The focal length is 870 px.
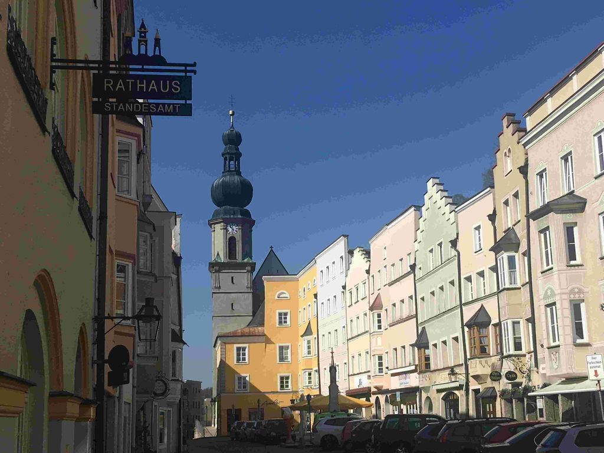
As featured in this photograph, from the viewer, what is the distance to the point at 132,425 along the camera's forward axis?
28422 mm

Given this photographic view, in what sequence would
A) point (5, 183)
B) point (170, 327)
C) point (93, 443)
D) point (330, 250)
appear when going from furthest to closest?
point (330, 250), point (170, 327), point (93, 443), point (5, 183)

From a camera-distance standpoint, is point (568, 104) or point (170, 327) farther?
point (170, 327)

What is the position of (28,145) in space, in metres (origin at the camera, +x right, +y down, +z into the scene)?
(-2.58, -0.76, 8.16)

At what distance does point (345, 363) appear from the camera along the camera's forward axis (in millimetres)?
71750

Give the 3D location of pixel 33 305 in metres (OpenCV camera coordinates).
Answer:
(-2.80, 0.83, 9.06)

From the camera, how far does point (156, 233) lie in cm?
3847

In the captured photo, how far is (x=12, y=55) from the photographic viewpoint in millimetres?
7234

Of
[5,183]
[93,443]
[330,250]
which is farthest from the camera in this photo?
[330,250]

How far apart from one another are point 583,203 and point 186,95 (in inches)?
938

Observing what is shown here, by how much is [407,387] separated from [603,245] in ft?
84.2

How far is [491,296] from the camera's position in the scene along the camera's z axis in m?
41.7

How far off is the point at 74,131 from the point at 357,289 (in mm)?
56577

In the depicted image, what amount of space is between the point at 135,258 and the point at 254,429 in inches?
1686

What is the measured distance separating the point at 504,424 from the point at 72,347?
14.4 metres

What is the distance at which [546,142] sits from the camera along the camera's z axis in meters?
35.5

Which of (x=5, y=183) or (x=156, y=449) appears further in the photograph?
(x=156, y=449)

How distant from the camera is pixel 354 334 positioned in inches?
2709

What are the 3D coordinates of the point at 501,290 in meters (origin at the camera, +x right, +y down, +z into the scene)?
(9.07, 2.92, 39.50)

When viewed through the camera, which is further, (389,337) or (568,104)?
(389,337)

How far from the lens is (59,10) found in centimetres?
1123

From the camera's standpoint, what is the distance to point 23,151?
7.90m

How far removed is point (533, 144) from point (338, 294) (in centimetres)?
3936
